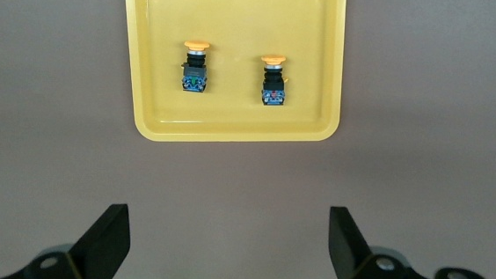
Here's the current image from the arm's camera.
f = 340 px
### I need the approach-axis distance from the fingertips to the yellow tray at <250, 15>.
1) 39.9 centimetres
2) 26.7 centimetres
1

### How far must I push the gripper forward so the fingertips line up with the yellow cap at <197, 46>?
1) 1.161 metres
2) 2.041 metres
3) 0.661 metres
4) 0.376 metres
4

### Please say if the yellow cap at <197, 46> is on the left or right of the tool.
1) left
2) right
1

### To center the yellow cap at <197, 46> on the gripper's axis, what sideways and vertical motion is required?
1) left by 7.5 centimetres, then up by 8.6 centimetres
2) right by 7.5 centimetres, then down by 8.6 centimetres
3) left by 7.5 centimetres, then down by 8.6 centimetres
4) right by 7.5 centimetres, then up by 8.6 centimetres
1

